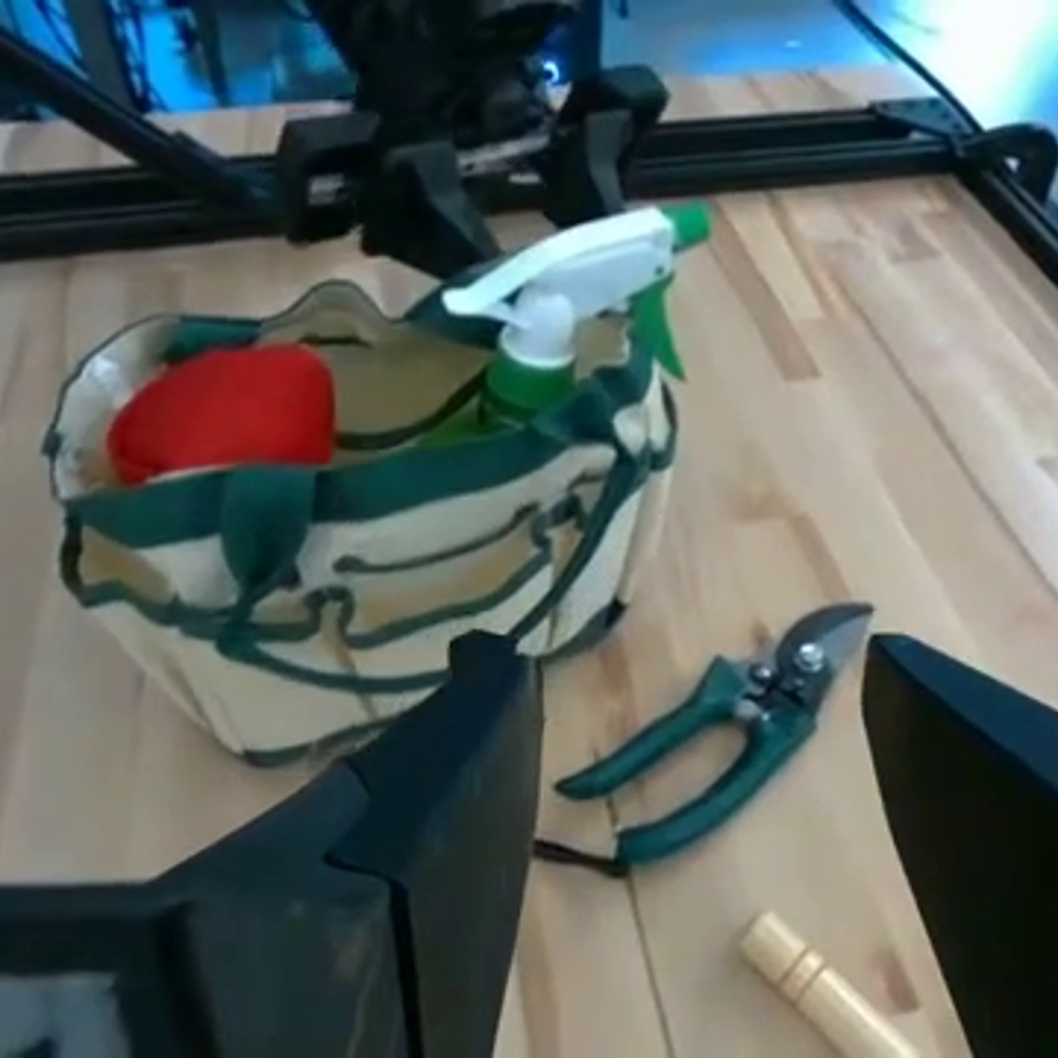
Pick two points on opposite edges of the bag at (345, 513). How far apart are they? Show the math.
Real size ≈ 18.7 cm
Edge pixels: (63, 572), (671, 446)
Size in the image = sqrt((671 - 63)^2 + (572 - 446)^2) = 621 px
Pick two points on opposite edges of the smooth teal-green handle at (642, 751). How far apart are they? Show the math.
Real size ≈ 8.3 cm
Edge pixels: (582, 798), (745, 673)
Size in the image = sqrt((745 - 582)^2 + (798 - 673)^2) = 205 px
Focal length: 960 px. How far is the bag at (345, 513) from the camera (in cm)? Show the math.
Depth = focal length * real size / size in the image = 960 * 18.7 / 621 = 28.9 cm
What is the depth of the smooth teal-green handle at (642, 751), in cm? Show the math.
Depth = focal length * real size / size in the image = 960 * 8.3 / 205 = 38.9 cm
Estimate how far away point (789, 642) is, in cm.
41.1
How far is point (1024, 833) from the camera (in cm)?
7.3
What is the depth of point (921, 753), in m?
0.091
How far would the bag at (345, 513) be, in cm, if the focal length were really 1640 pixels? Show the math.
Depth = focal length * real size / size in the image = 1640 * 18.7 / 621 = 49.4 cm
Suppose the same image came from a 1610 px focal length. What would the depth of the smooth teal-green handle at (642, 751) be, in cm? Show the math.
Depth = focal length * real size / size in the image = 1610 * 8.3 / 205 = 65.2 cm
